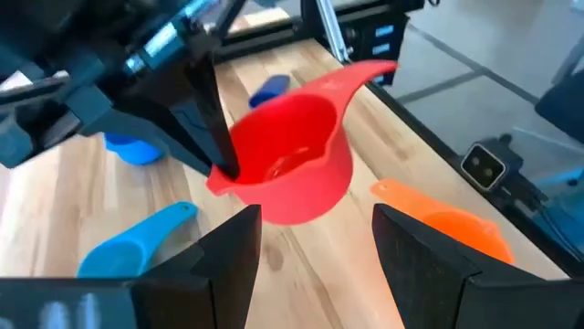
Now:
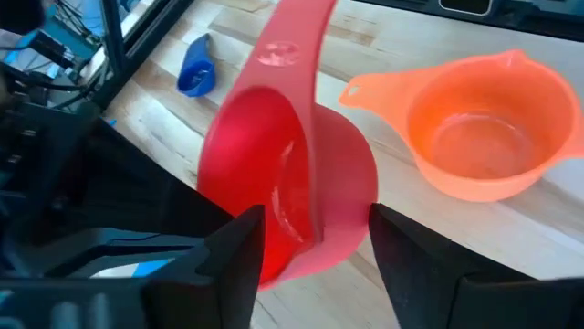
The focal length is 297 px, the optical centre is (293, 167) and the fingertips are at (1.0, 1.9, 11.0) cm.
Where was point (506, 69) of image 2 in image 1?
[483, 233]
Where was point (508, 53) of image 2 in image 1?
[489, 223]
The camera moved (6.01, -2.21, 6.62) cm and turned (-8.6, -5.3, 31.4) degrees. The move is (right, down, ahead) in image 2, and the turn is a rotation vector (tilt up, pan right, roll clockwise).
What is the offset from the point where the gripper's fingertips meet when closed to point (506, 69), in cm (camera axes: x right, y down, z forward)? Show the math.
In image 1: (483, 233)
Lens distortion: small, but the point shifts too little to triangulate reliably
Estimated depth ~ 17.7 cm
Right of the camera ~ 12.9 cm
Down from the camera ~ -5.9 cm
From the fingertips = (right, down, depth) - fingertips = (12.9, -5.9, 17.7) - (1.0, 1.9, 11.0) = (11.9, -7.8, 6.7) cm
Between the fingers? no
